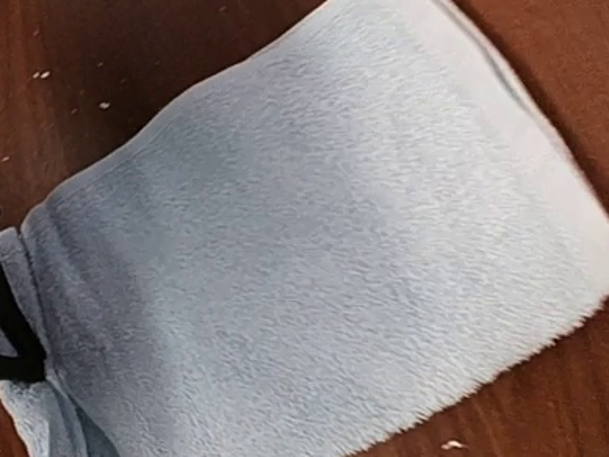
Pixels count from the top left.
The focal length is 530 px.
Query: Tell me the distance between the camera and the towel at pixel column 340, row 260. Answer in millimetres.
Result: Close to 194 millimetres.
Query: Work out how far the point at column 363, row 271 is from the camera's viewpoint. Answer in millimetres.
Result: Looks like 191 millimetres.
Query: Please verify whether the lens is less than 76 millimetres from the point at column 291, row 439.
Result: No
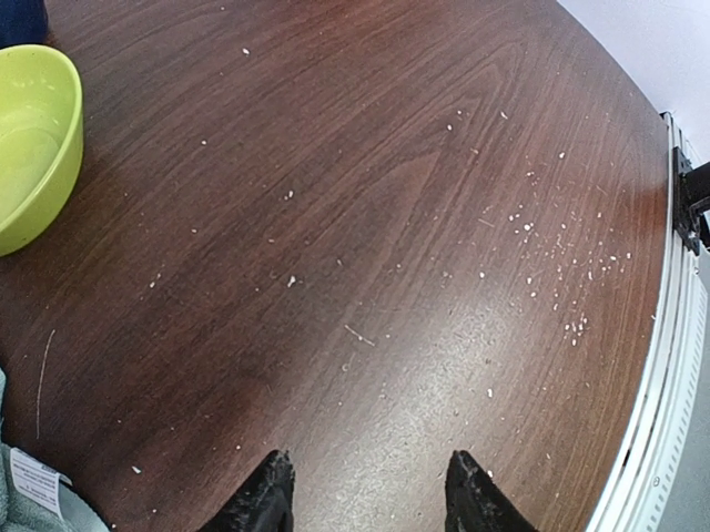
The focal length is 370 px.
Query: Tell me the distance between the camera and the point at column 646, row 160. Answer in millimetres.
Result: Close to 374 millimetres.
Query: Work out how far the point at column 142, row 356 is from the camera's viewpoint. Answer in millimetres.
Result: Looks like 150 millimetres.
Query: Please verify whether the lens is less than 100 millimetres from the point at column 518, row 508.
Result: No
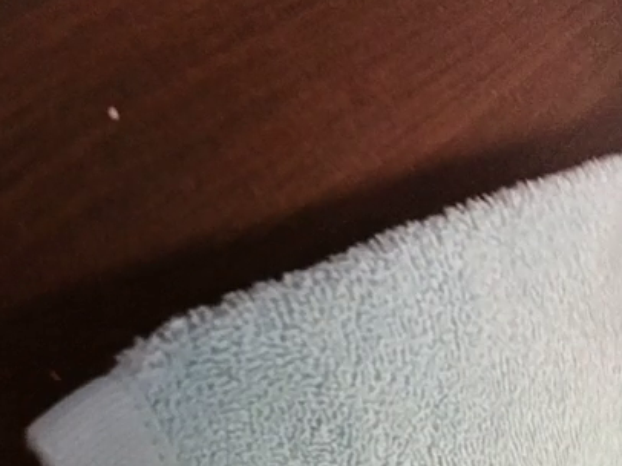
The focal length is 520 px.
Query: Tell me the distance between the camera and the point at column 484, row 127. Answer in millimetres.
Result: Close to 139 millimetres.
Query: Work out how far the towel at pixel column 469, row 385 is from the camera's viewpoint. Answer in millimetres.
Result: Looks like 121 millimetres.
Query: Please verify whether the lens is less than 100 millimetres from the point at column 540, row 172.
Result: No
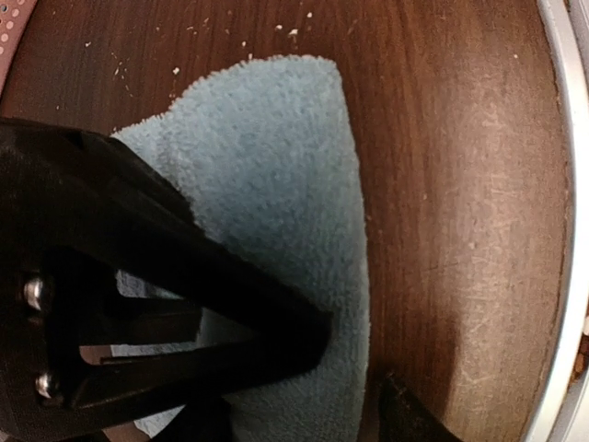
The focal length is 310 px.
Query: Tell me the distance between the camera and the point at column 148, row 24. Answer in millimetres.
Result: Close to 128 millimetres.
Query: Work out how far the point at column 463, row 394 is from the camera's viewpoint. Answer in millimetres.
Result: Looks like 91 millimetres.
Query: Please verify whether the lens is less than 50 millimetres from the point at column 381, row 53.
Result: No
